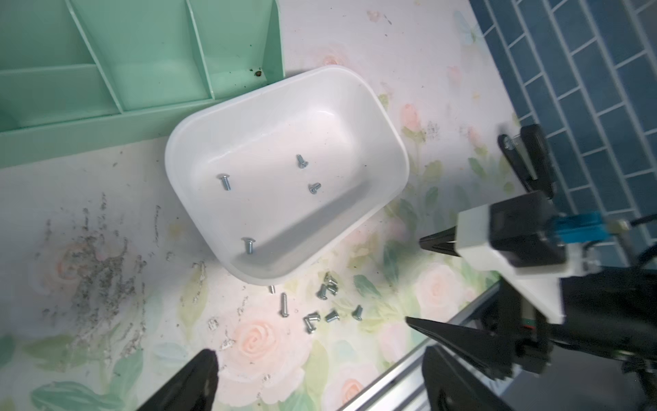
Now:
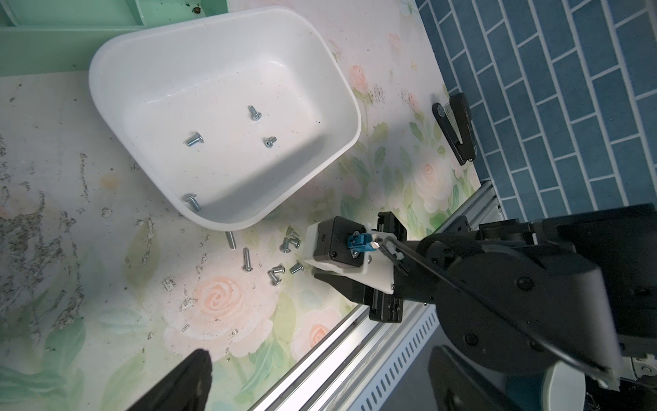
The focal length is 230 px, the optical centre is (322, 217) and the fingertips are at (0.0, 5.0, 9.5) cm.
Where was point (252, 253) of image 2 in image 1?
[289, 299]
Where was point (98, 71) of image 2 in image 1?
[172, 146]
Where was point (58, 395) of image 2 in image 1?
out of view
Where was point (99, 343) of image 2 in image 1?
[152, 374]
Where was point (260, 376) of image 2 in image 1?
out of view
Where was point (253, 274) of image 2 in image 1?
[289, 320]
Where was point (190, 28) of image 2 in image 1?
[249, 99]
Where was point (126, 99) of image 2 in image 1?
[193, 160]
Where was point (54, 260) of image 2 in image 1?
[127, 297]
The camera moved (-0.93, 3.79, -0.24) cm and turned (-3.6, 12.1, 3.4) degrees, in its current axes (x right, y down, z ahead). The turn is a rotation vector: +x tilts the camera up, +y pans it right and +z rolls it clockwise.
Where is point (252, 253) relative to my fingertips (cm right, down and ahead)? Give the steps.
Same point in image 1: (289, 299)
Lens distortion: small, but non-square pixels can throw off triangulation
Depth ~ 26.4 cm
Right of the camera ~ -8.0 cm
Down from the camera ~ 3.9 cm
From the fingertips = (right, down, depth) - fingertips = (-8.0, 3.9, 26.4) - (0.0, 5.0, 9.5) = (-8.0, -1.1, 16.9) cm
Between the fingers? no
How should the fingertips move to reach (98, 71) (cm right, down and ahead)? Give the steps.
Same point in image 1: (172, 146)
Lens distortion: small
With the camera's turn undone = (172, 146) rotated by (3.6, -12.1, -3.4) degrees = (79, 127)
Disparity in y = 127 - 71 = 56 px
Pixels from centre = 127 - 217 = -90 px
Depth = (focal length * move down - pixels from centre * move ahead) / disparity = (230 * 3.79 - (-90) * (-0.24)) / 56 = (871.7 - 21.6) / 56 = 850.1 / 56 = 15.2 cm
Right of the camera ~ -14.8 cm
Down from the camera ~ -9.1 cm
From the fingertips = (right, down, depth) - fingertips = (-14.8, -9.1, 15.2) - (0.0, 5.0, 9.5) = (-14.8, -14.1, 5.7) cm
Between the fingers? no
